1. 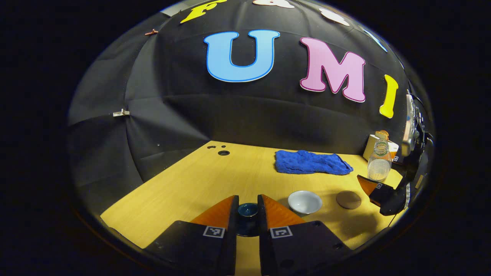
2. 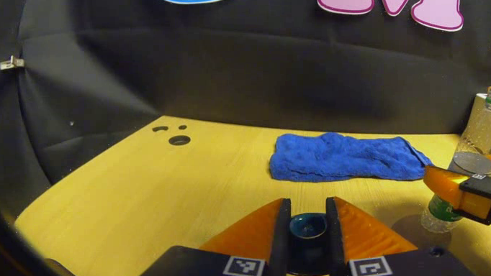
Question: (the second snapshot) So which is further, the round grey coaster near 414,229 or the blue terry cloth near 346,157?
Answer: Looks like the blue terry cloth.

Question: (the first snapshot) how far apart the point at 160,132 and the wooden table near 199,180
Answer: Estimated: 43.8 cm.

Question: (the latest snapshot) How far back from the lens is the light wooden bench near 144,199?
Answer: 35.3 cm from the camera.

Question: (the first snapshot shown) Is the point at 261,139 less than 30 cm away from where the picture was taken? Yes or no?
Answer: no

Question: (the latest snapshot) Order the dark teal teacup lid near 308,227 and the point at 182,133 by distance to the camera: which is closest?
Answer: the dark teal teacup lid near 308,227

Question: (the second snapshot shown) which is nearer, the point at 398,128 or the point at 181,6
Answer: The closer one is the point at 181,6.

